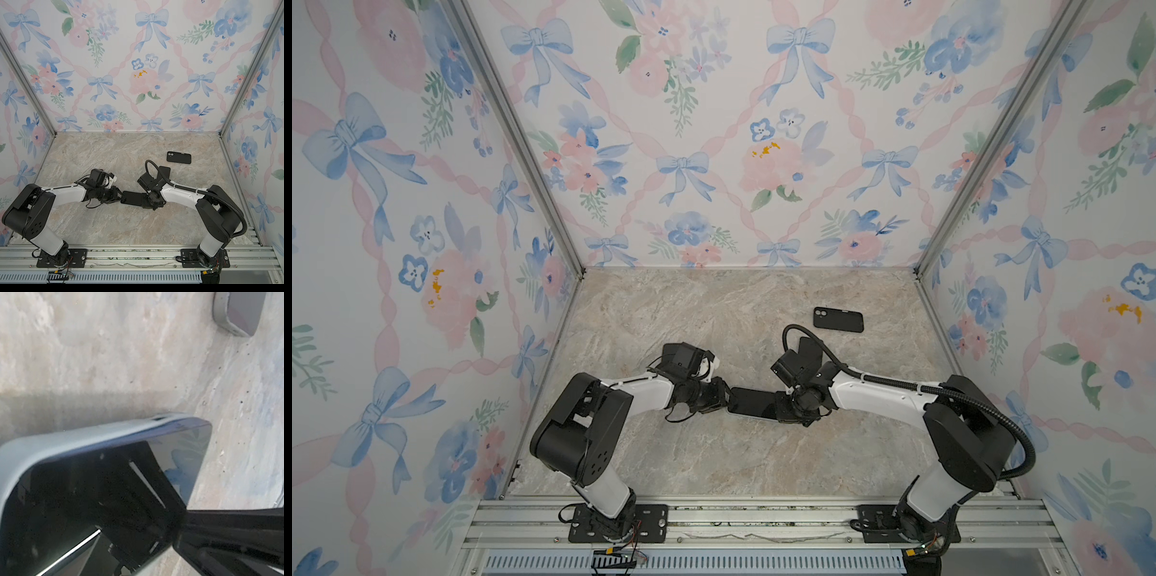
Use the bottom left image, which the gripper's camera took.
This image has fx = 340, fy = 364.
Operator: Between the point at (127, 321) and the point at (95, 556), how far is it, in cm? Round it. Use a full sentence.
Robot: The distance from the point at (95, 556) to the point at (127, 321) is 9 cm.
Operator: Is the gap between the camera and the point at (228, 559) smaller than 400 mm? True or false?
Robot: true
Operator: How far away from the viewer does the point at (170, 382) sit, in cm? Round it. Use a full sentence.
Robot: The point at (170, 382) sits 19 cm from the camera.
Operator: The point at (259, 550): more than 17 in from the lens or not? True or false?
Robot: false
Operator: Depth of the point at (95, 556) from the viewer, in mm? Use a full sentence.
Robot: The distance between the lens and the point at (95, 556) is 129 mm.
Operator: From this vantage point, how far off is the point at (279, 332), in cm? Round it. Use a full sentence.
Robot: The distance between the lens and the point at (279, 332) is 38 cm.
